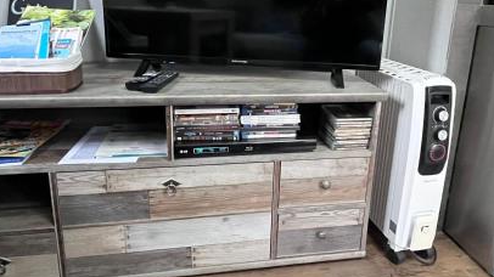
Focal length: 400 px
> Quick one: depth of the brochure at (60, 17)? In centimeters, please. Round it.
121 centimeters or so.
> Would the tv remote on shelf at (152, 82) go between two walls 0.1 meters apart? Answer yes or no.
Yes
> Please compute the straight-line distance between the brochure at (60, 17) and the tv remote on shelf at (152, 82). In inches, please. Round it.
15 inches or so.
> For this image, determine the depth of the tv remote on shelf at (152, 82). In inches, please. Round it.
Estimated at 45 inches.
